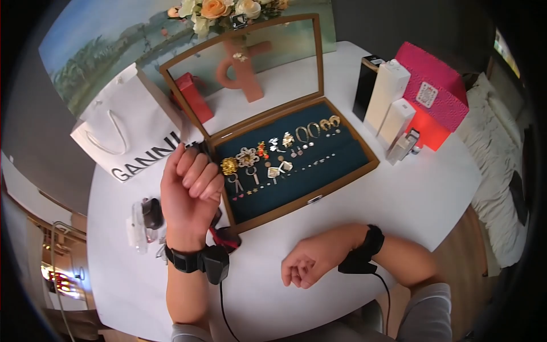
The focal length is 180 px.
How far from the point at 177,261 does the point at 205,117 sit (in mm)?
459

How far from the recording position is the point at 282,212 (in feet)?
1.12

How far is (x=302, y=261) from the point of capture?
283 millimetres

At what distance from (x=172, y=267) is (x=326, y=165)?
35.4 cm

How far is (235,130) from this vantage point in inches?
17.96

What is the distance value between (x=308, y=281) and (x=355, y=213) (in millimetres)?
201

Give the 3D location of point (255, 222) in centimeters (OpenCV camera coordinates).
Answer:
(-2.7, 10.7, 33.8)

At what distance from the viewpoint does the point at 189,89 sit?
0.43 meters

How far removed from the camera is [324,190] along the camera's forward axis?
342 millimetres

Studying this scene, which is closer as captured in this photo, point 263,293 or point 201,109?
point 263,293

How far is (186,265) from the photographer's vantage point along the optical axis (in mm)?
195

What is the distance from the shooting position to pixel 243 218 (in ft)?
1.12

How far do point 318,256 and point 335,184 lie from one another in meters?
0.16

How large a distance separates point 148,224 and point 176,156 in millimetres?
318

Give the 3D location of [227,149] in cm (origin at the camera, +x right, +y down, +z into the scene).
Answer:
(-10.5, -4.8, 43.8)

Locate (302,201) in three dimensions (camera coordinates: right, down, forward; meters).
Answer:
(0.066, 0.065, 0.343)

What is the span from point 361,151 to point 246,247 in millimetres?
342

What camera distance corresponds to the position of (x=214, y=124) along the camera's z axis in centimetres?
53.5

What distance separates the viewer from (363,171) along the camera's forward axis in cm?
34.6
